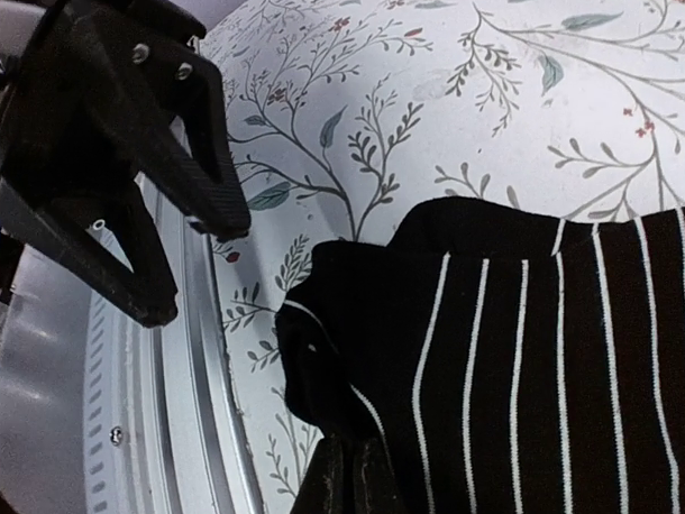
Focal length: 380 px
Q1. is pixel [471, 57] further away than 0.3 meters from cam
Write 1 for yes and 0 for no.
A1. 0

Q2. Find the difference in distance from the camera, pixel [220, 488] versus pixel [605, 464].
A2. ~0.057 meters

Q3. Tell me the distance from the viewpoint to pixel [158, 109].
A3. ~0.090 meters

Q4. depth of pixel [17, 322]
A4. ~0.395 meters

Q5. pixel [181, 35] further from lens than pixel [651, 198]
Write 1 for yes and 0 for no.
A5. 1

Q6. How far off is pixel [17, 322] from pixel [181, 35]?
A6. ~0.509 meters

